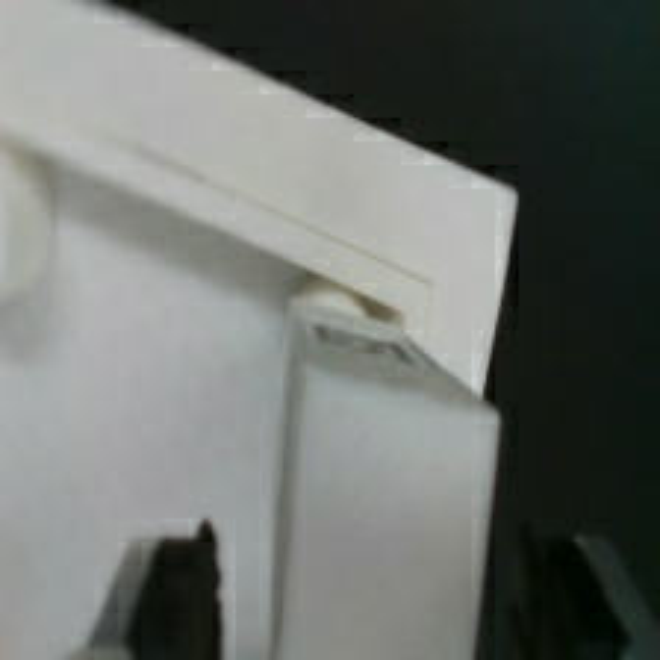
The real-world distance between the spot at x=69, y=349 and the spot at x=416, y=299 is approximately 12 cm.
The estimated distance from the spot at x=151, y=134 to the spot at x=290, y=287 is 5 cm.
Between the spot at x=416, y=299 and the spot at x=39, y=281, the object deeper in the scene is the spot at x=39, y=281.
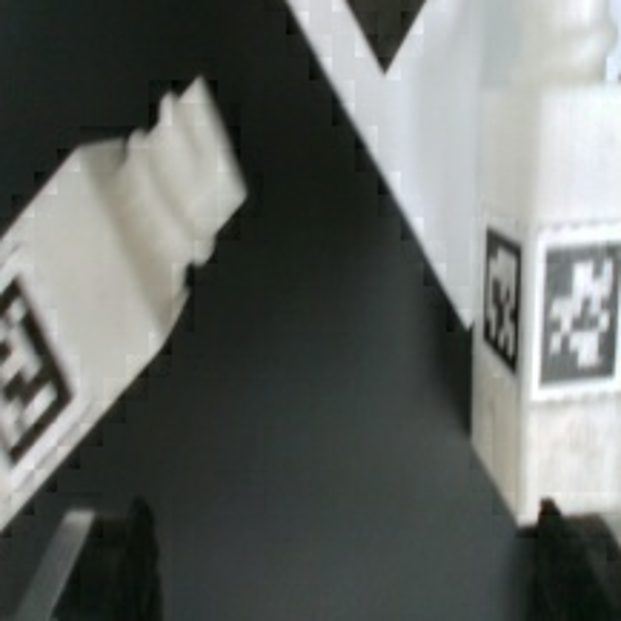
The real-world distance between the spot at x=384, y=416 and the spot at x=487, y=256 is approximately 4 cm.
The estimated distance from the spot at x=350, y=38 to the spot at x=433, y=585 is 10 cm.
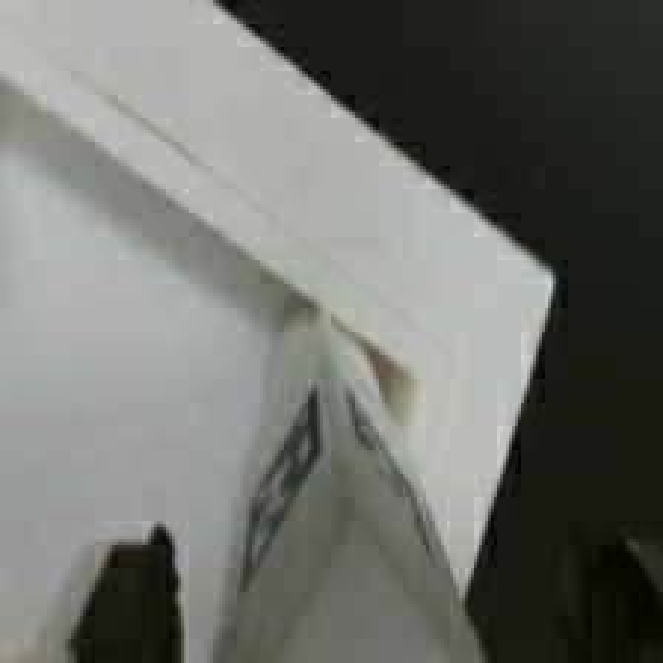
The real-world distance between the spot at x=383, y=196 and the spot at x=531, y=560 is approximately 10 cm.
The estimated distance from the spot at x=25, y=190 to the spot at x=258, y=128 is 7 cm.
